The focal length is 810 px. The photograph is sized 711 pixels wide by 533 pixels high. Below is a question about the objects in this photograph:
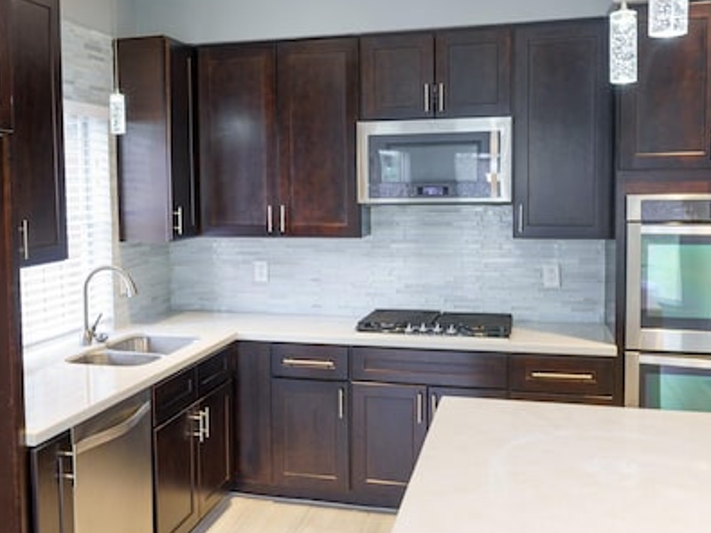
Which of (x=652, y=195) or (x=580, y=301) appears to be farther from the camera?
(x=580, y=301)

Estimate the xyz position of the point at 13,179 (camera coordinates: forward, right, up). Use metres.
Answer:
(2.34, -1.02, 0.26)

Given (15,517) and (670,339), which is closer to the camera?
(15,517)

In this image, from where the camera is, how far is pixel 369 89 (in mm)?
3902

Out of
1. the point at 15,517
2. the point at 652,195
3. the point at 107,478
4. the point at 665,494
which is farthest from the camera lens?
the point at 652,195

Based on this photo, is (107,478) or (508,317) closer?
(107,478)

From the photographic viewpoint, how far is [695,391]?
11.4 feet

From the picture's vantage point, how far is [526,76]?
3.75 m

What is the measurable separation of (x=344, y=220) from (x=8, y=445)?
210 cm

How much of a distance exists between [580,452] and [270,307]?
255 cm

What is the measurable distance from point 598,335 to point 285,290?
1.62 meters

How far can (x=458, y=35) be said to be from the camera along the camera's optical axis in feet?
12.5

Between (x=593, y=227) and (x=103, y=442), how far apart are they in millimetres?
2305

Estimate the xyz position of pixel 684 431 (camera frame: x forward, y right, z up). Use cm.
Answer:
(236, 91, -46)

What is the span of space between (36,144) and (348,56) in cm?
171

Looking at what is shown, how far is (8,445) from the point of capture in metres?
2.27

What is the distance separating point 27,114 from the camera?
105 inches

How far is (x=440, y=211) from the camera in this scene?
4.20 metres

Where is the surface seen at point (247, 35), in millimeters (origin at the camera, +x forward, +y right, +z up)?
(3999, -539, 1154)

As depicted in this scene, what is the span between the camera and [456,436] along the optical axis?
2258mm

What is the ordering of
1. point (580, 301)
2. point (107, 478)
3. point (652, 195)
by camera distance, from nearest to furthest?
point (107, 478) → point (652, 195) → point (580, 301)

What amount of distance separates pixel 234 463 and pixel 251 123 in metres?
1.68

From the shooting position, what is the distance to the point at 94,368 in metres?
3.12
